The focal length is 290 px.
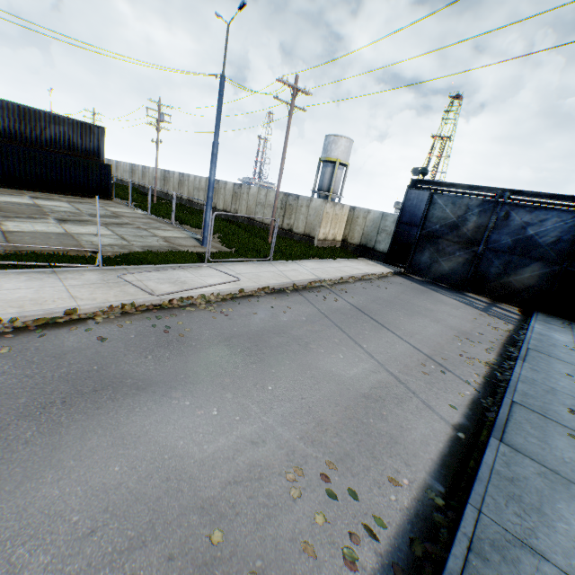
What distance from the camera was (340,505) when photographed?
11.7 ft

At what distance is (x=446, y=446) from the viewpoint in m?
4.89

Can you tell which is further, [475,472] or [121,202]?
[121,202]

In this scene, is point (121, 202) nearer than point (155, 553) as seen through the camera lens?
No

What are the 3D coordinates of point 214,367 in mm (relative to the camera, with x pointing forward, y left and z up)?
(5730, 1459, -1603)

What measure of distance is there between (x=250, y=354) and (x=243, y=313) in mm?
2246

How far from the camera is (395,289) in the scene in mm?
15102

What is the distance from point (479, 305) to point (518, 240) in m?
4.61

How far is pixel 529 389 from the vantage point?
23.0ft

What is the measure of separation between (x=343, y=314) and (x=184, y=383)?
6.22 m

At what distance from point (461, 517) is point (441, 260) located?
1792 centimetres

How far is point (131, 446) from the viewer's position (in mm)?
3789

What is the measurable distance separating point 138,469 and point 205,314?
4715mm

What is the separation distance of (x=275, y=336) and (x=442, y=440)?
4154 mm

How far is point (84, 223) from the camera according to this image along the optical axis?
14.9m

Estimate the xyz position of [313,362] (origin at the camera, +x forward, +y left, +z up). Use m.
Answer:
(6.64, -0.59, -1.73)

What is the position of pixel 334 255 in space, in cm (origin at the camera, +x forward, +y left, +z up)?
(2042, -335, 227)

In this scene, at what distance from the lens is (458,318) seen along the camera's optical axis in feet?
40.4

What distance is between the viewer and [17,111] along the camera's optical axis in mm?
21438

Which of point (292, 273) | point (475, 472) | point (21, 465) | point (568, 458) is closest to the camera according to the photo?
point (21, 465)

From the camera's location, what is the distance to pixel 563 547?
3.41m

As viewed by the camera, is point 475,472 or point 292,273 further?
point 292,273

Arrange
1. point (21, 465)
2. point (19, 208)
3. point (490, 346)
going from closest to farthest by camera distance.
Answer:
point (21, 465), point (490, 346), point (19, 208)
